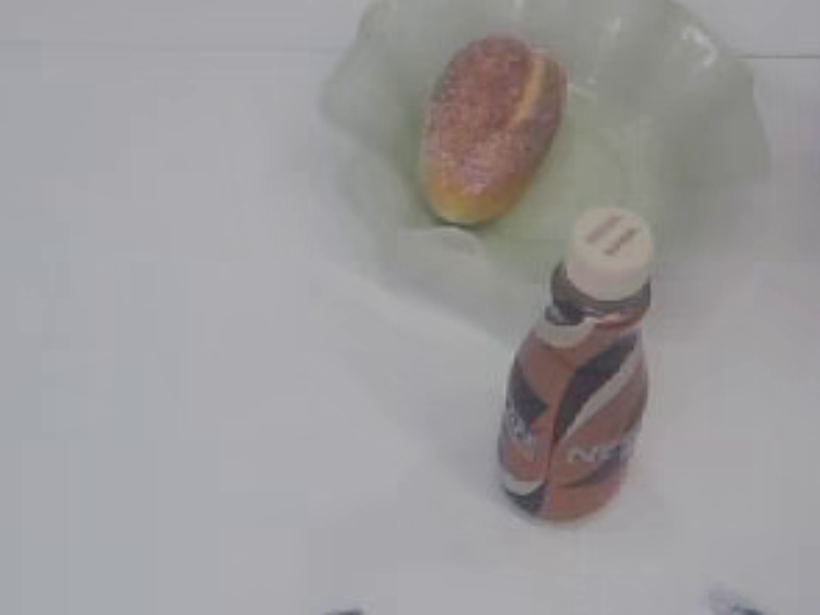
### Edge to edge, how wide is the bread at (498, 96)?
5.9 centimetres, roughly.

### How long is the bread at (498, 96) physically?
9.8 centimetres end to end.

